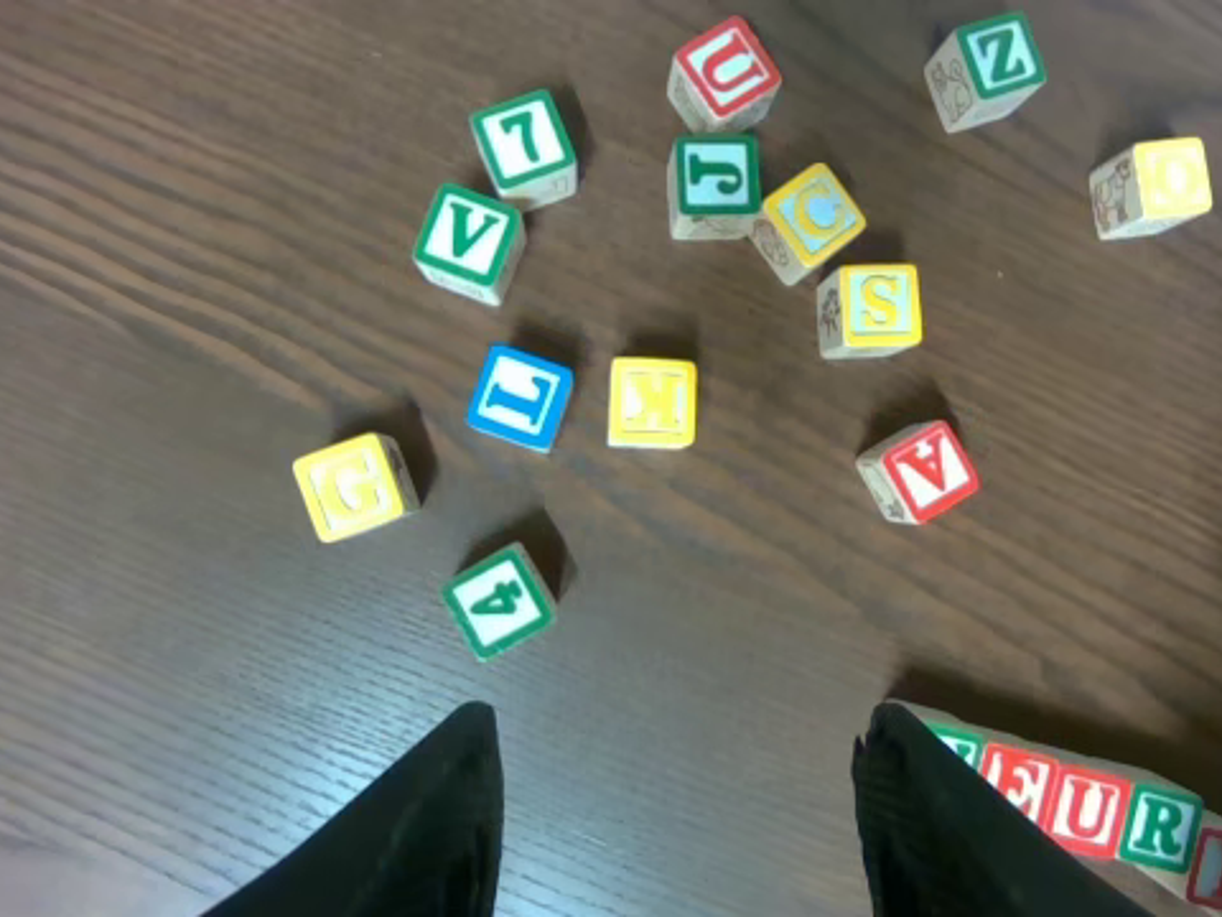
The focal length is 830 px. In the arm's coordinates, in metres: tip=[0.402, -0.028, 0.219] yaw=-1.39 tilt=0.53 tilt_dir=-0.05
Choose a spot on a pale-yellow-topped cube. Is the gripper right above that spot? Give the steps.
Pale-yellow-topped cube: at (653, 383)
Spot straight below the gripper: (590, 582)
Offset right in the picture ~ 0.018 m
Offset up in the picture ~ 0.073 m
Picture right, in the arm's axes = (cos(yaw), sin(yaw)) = (cos(-1.39), sin(-1.39)) = (0.180, -0.984)
Picture up, in the arm's axes = (-sin(yaw), cos(yaw)) = (0.984, 0.180)
Move = offset right * picture right + offset up * picture up = 0.018 * (0.180, -0.984) + 0.073 * (0.984, 0.180) = (0.075, -0.005) m
Target = tip + move = (0.402, -0.028) + (0.075, -0.005) = (0.477, -0.033) m
Length of the move = sqrt(0.075**2 + (-0.005)**2) = 0.075 m
Lined up (within 0.02 m)? 0.075 >= 0.02, so no
